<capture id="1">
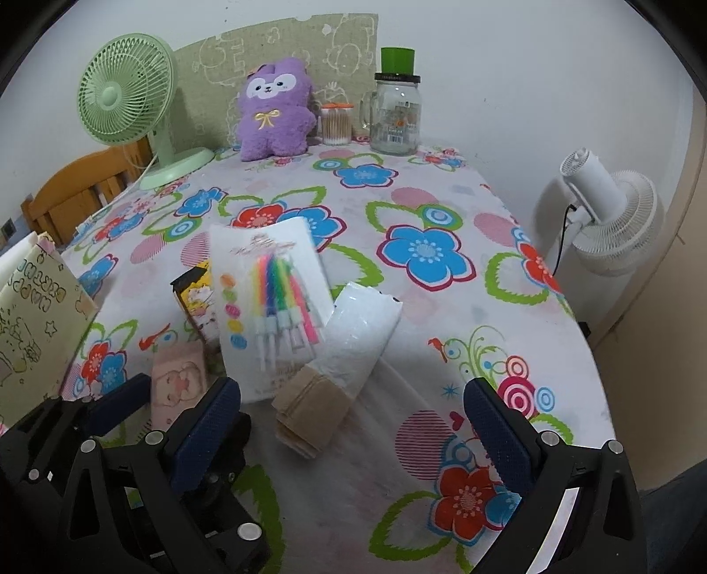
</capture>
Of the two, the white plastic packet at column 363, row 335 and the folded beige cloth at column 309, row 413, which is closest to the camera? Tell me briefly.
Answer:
The folded beige cloth.
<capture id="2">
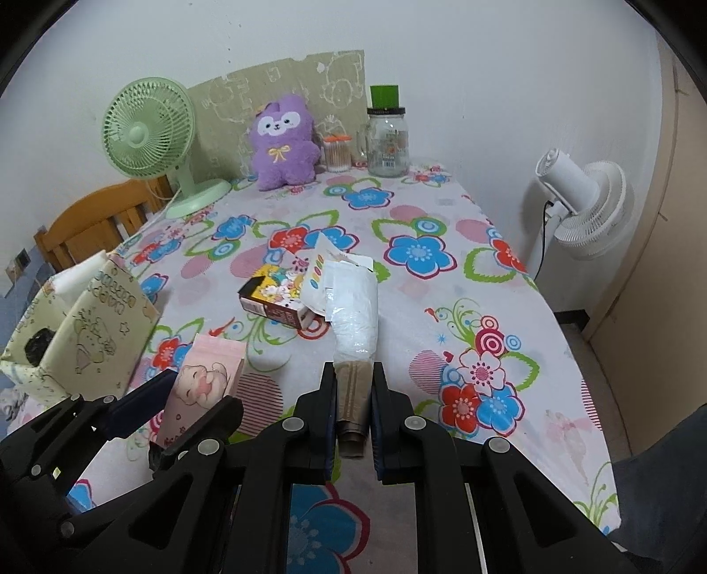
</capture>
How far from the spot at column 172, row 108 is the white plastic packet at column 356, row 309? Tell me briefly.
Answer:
~50.4 cm
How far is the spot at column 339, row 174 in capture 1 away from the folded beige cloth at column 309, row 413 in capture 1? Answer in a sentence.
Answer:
I'd say 31.1 cm.
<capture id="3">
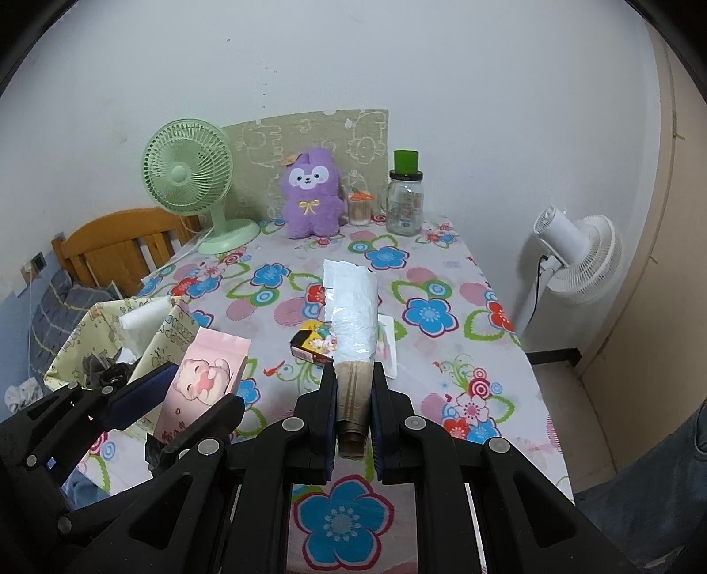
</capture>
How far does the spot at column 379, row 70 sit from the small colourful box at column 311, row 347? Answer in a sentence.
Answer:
They're about 62.4 cm apart.
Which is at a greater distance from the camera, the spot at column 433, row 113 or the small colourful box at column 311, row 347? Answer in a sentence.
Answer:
The spot at column 433, row 113 is the more distant one.
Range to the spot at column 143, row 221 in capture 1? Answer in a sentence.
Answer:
The camera is 28.7 cm from the spot at column 143, row 221 in capture 1.
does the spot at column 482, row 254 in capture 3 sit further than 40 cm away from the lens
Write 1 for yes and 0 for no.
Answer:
1
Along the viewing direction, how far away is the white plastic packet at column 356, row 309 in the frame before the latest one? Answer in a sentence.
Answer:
Its depth is about 12.1 cm.
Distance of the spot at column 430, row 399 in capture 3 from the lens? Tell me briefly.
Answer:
27.4 cm or so.
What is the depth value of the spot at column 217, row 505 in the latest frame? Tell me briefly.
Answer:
About 5.0 cm from the camera.
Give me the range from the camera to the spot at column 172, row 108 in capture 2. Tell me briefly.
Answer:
Around 30.8 cm.
